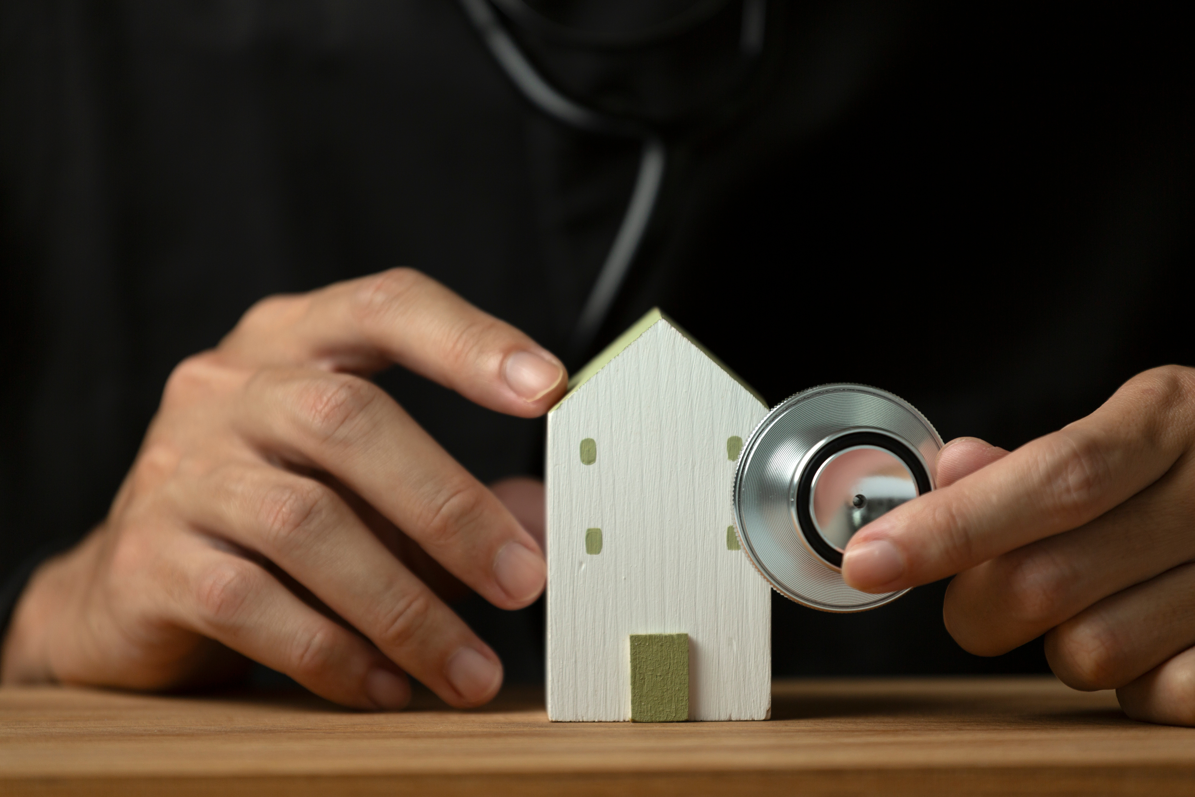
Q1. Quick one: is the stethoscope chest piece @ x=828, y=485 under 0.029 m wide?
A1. No

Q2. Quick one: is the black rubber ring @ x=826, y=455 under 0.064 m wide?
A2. Yes

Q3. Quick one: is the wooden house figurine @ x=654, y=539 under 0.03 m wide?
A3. No

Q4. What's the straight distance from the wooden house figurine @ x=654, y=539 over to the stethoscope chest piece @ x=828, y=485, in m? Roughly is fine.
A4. 0.04 m

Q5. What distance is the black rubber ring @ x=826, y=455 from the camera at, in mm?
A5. 226 mm

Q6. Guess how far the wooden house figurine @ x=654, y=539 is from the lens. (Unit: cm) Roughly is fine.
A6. 25 cm

